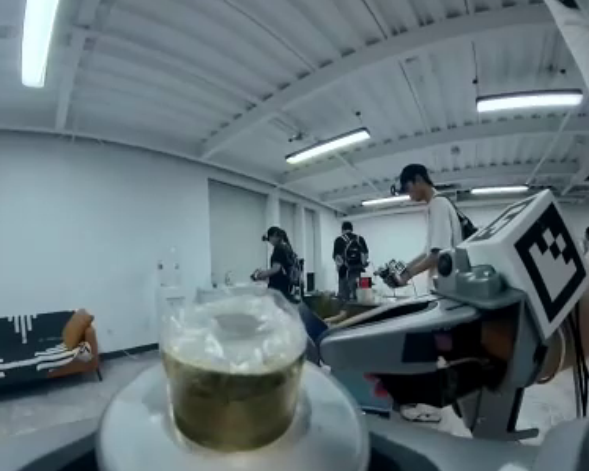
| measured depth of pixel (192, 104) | 2.53 metres |
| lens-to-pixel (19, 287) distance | 1.36 metres |
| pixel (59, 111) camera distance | 1.60 metres |
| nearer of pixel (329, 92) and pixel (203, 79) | pixel (203, 79) |
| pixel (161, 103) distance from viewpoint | 2.36 metres |
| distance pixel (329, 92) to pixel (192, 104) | 1.52 metres |
